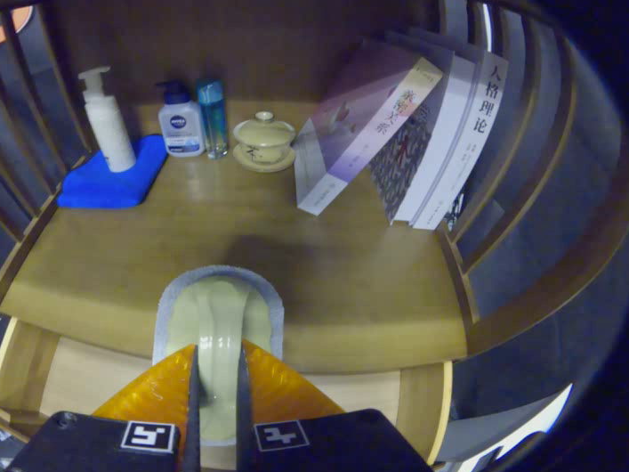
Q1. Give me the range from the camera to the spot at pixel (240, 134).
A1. 34.1 cm

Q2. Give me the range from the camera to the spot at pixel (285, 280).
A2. 27.7 cm

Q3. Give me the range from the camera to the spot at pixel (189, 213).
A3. 31.4 cm

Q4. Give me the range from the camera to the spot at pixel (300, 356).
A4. 22.9 cm

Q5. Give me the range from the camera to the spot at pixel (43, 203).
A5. 25.1 cm

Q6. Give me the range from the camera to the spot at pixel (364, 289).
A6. 28.6 cm

